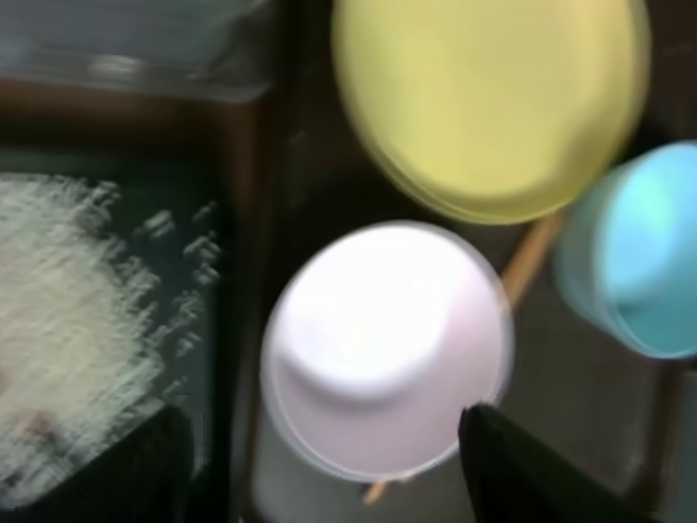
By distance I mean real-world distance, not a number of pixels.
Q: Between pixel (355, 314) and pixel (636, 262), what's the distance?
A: Pixel (355, 314) and pixel (636, 262) are 19.7 cm apart.
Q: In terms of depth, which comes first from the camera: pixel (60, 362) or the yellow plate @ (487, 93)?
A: The nearer to the camera, of pixel (60, 362) and the yellow plate @ (487, 93), is pixel (60, 362).
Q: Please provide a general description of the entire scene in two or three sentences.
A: The blurry view looks down on a yellow round dish, a white or pale pink bowl and a light blue bowl or cup, with a brown stick running beneath them. To the left, a mass of whitish, shredded-looking material lies on a dark surface. Dark gripper fingers are visible along the lower edge.
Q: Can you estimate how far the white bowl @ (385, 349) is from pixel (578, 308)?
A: The real-world distance between pixel (578, 308) and the white bowl @ (385, 349) is approximately 12.3 cm.
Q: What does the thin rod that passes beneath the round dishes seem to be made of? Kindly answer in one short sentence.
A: It seems to be made of wood.
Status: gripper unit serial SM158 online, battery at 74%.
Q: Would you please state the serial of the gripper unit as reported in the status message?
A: The serial is SM158.
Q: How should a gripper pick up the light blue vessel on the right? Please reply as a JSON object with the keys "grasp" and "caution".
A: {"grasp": "Close the jaws across the rim wall, with one finger inside and one outside.", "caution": "Use gentle force and avoid knocking the neighbouring items."}
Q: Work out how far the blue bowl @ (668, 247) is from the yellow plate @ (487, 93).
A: The distance from the blue bowl @ (668, 247) to the yellow plate @ (487, 93) is 16.2 cm.
